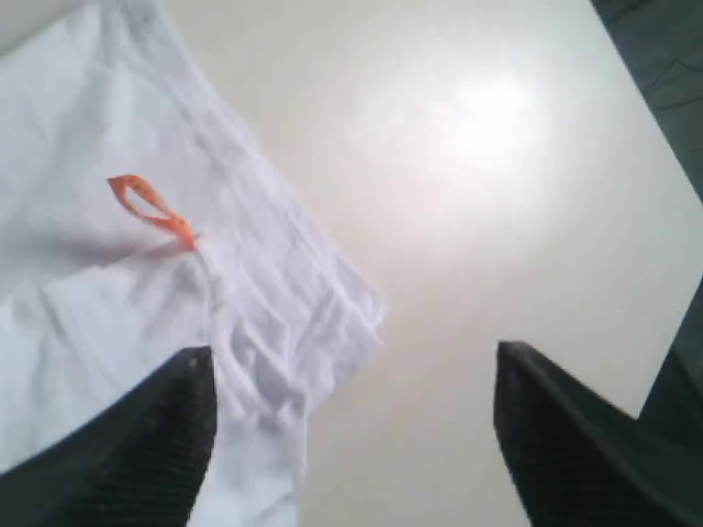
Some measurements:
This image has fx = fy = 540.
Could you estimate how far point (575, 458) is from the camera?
8.3 cm
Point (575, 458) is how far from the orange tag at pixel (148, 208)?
25.5 cm
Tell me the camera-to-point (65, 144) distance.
27.6 cm
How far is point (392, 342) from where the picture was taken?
35.5 cm
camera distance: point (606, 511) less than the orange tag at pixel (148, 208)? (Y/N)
Y
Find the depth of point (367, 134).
38.9 cm
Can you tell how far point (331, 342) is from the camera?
33.0 cm
